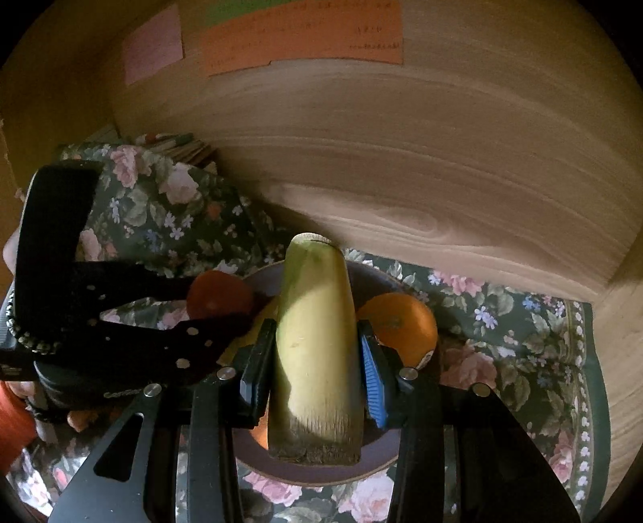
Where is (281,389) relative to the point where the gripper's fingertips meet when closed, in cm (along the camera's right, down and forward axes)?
(-1.4, 1.0, -4.6)

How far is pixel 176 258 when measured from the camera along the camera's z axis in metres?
0.222

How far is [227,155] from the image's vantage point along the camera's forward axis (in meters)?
0.248

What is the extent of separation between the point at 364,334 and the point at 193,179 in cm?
19.9

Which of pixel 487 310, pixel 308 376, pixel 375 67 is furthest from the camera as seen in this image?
pixel 487 310

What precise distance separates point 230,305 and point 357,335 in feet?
0.296

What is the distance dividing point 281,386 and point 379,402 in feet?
0.120

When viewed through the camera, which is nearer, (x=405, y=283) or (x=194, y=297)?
(x=194, y=297)

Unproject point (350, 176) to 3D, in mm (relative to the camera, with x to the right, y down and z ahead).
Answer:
(31, -80, 214)

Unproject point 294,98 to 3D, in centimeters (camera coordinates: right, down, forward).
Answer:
(-1.9, -14.4, 17.9)

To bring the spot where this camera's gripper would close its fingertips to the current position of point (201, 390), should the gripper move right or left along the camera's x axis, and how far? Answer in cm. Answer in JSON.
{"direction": "left", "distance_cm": 3.8}

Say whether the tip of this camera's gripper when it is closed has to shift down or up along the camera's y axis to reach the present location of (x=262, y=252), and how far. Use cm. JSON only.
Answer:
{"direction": "up", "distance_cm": 5.0}

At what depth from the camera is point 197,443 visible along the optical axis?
0.046 metres

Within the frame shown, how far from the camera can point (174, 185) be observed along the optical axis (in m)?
0.195

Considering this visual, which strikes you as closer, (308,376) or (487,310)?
(308,376)

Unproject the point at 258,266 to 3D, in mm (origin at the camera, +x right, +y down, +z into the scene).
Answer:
(-59, 1, 249)

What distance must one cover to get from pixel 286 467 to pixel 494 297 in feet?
0.758

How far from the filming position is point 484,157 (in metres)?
0.148

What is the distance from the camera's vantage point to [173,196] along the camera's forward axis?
19.8cm

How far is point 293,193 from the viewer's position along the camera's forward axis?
0.825 ft

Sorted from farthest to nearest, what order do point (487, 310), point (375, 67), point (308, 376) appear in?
point (487, 310) > point (375, 67) > point (308, 376)

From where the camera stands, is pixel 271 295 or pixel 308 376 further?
pixel 271 295

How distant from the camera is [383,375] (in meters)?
0.077

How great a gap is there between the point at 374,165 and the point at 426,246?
0.095m

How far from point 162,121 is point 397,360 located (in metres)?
0.360

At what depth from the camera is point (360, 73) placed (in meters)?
0.144

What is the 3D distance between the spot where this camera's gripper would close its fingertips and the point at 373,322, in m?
0.038
